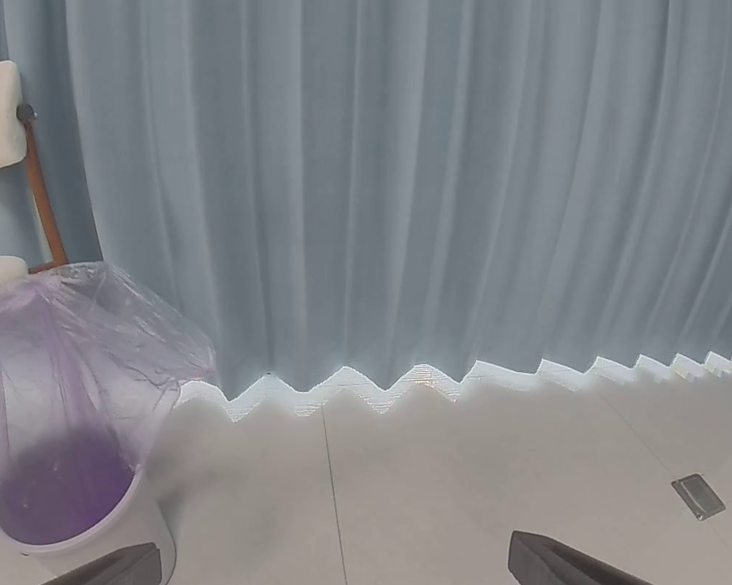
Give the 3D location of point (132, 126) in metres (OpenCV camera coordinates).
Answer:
(-0.429, -0.330, 0.631)

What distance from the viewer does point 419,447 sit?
75.9 cm

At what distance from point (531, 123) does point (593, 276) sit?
41.8 centimetres

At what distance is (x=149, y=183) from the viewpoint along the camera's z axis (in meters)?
0.697

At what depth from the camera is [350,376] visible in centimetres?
98.3

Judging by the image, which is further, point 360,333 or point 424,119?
point 360,333

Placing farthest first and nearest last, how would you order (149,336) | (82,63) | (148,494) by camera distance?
(82,63)
(148,494)
(149,336)

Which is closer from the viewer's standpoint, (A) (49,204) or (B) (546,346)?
(A) (49,204)

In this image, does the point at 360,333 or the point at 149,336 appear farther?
the point at 360,333

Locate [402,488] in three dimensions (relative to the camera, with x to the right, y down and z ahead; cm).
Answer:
(7.4, 36.6, 65.5)

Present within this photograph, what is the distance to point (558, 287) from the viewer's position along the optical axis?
2.909 feet

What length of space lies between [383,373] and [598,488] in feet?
1.768

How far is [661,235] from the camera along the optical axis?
34.54 inches

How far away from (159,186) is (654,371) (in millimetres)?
1477

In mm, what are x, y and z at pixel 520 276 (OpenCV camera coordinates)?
(361, -46, 876)

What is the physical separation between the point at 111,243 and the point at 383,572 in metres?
0.779

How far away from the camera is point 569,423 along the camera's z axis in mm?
837

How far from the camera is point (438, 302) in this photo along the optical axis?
0.862 meters

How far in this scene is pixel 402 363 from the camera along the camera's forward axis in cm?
89.5

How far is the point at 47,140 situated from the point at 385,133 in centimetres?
64.0

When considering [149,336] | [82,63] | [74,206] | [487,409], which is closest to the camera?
[149,336]

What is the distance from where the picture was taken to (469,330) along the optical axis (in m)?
0.883

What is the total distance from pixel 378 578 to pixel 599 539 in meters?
0.419
